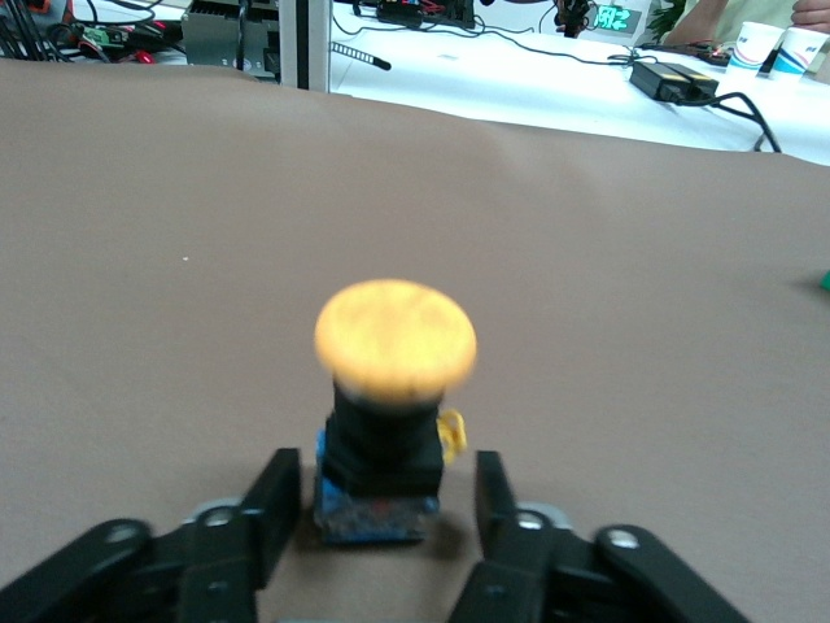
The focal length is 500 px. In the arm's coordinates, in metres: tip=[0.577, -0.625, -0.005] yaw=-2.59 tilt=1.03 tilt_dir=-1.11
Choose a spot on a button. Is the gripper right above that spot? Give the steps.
Button: at (393, 352)
Where the gripper would land: (387, 507)
Gap right in the image ≈ -0.005 m
Gap up in the image ≈ -0.010 m, ignoring height (the point only appears above the landing spot because of the viewpoint)
Image right, in the arm's axes = (cos(yaw), sin(yaw)) = (cos(-2.59), sin(-2.59)) = (-0.852, -0.524)
Image up, in the arm's axes = (-sin(yaw), cos(yaw)) = (0.524, -0.852)
Move = gap right · image right + gap up · image up = -0.005 · (-0.852, -0.524) + (-0.010) · (0.524, -0.852) = (-0.001, 0.011) m
New position = tip + move = (0.577, -0.625) + (-0.001, 0.011) = (0.576, -0.614) m
Length of the move = √((-0.001)² + 0.011²) = 0.011 m
Lined up (within 0.02 m)? 0.011 < 0.02, so yes
